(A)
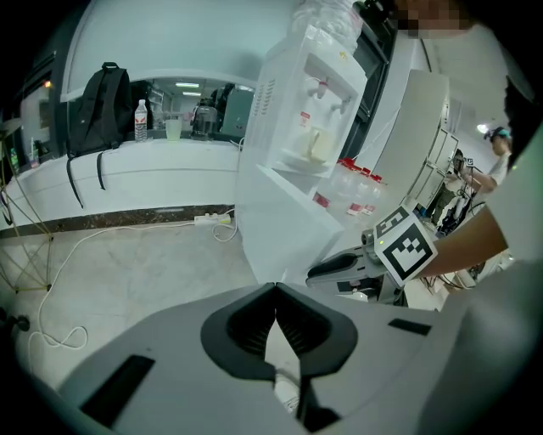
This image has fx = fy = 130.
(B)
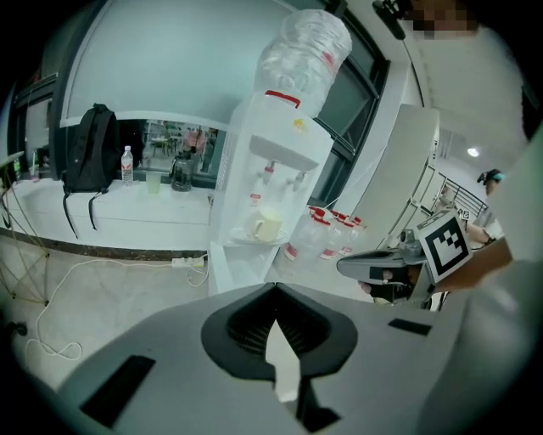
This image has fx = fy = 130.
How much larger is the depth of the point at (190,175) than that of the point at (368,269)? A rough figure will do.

That's about 47 cm.

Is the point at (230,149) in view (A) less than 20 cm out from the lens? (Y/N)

N

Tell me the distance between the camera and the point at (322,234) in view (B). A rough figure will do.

Somewhere near 76 cm.

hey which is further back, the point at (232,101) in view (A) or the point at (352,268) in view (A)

The point at (232,101) in view (A) is further away.

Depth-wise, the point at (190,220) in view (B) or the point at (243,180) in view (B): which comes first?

Looks like the point at (243,180) in view (B).

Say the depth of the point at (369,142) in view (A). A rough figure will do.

108 cm from the camera.

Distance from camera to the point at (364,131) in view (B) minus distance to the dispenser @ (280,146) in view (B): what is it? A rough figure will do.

Around 77 cm deeper.

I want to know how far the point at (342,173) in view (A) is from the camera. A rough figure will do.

I'd estimate 67 cm.

